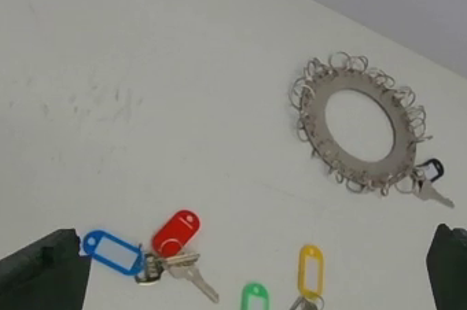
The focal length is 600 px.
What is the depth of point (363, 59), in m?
0.675
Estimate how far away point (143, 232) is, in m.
0.473
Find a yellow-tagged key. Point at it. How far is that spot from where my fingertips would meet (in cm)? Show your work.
Where the fingertips would meet: at (264, 243), depth: about 14.9 cm
Yellow-tagged key: at (308, 255), depth: about 52.4 cm
Forward = object depth - fingertip depth = 52.4 - 14.9 = 37.5 cm
Right of the fingertips: about 3.4 cm
Down from the fingertips: about 5.7 cm
Straight-line distance = sqrt(forward^2 + right^2 + down^2) = sqrt(37.5^2 + 3.4^2 + 5.7^2) = 38.1 cm
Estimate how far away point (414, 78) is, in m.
0.696
